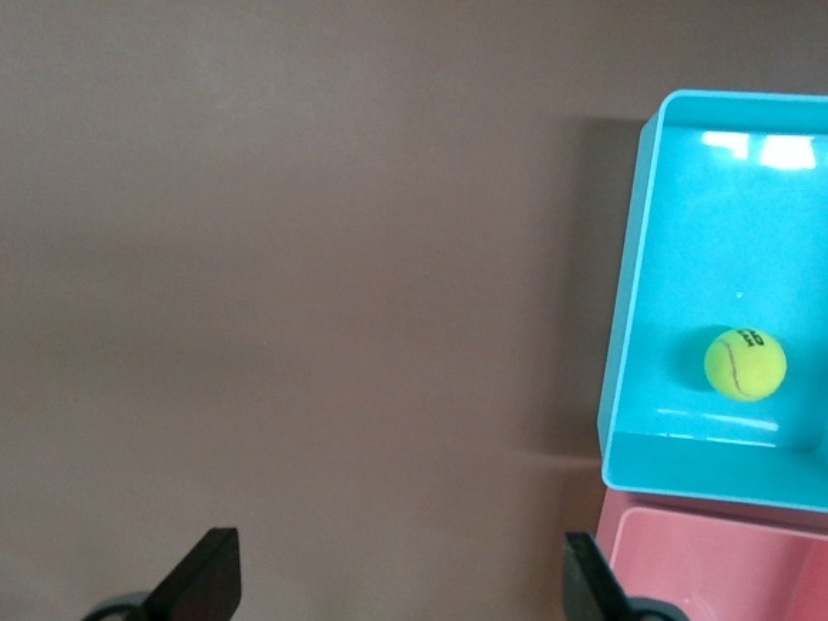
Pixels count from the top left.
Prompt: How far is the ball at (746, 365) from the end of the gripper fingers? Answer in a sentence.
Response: The separation between the fingertips and the ball at (746, 365) measures 414 mm.

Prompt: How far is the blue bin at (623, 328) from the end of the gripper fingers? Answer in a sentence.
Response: The separation between the fingertips and the blue bin at (623, 328) measures 342 mm.

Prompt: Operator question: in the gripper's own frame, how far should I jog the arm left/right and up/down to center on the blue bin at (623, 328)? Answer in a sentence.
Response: The sideways and vertical offset from the gripper's axis to the blue bin at (623, 328) is 164 mm right and 39 mm up.

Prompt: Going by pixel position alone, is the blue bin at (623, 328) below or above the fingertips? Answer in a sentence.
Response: In the shot, the blue bin at (623, 328) is above the fingertips.

